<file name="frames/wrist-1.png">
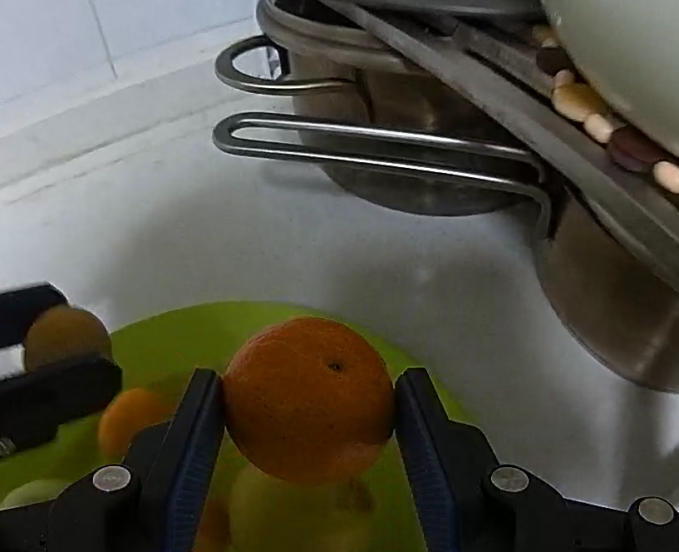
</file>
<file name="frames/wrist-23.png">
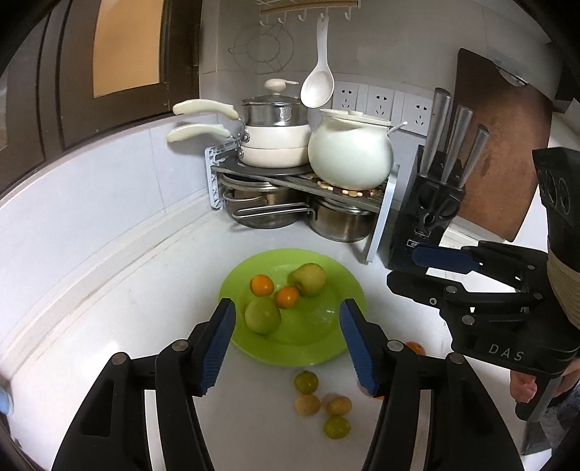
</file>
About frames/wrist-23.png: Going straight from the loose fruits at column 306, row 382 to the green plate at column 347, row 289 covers 0.17 metres.
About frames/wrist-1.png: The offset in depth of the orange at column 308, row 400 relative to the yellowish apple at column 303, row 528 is -0.04 metres.
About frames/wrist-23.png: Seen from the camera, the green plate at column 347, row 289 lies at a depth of 0.34 metres.
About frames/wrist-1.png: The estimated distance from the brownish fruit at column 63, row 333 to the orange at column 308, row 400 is 0.08 metres.
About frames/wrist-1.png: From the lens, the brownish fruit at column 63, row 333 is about 0.13 metres away.
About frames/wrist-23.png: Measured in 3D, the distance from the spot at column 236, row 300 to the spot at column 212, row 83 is 0.49 metres.
